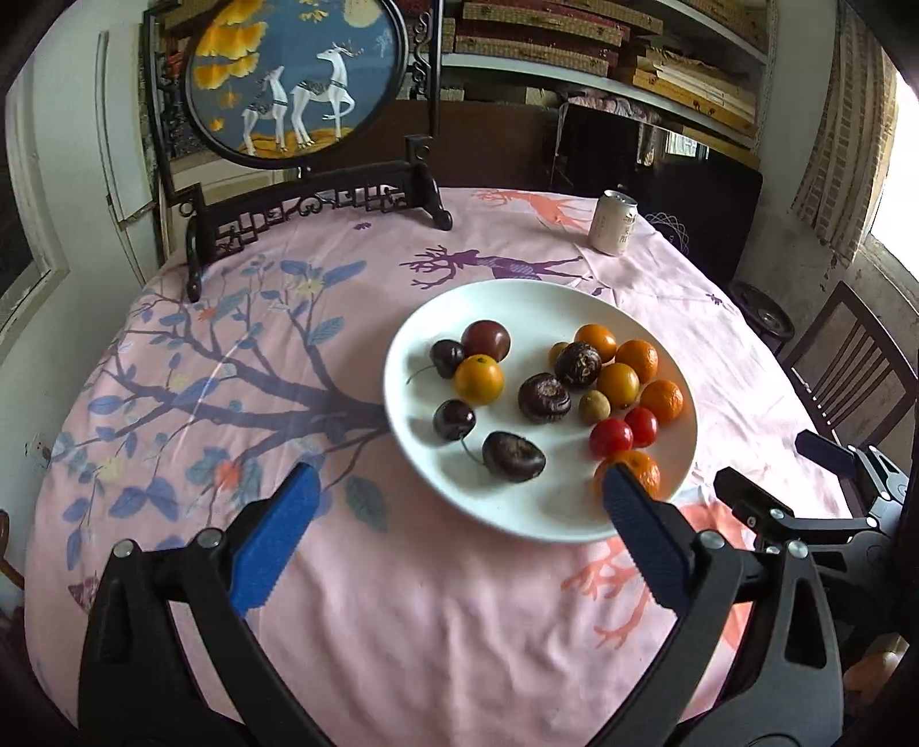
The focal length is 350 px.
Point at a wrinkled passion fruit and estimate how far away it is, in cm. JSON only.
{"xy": [544, 400], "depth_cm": 25.3}
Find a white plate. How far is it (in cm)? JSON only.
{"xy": [556, 507], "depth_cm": 21.5}
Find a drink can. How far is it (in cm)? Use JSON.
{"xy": [614, 216], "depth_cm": 44.3}
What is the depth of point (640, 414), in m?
0.243
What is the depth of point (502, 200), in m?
0.600
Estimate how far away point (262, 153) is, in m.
0.347
